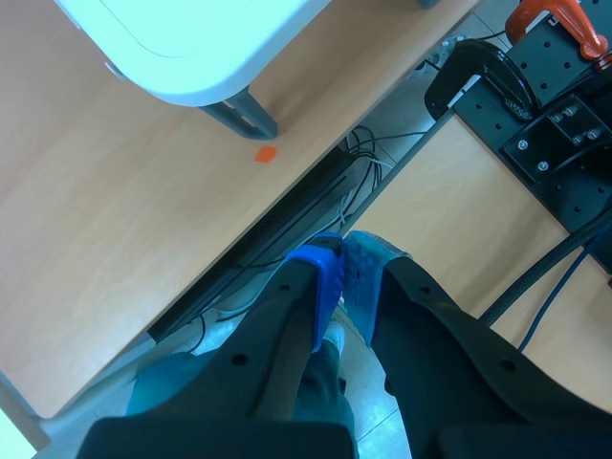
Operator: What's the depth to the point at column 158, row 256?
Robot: Approximately 48.3 centimetres
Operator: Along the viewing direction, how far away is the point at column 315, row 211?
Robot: Approximately 79.4 centimetres
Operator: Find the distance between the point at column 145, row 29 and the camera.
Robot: Approximately 22.8 centimetres
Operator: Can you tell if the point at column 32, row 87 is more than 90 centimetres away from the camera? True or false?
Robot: False
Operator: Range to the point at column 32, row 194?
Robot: Approximately 50.1 centimetres
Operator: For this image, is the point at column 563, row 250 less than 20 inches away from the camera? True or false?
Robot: True
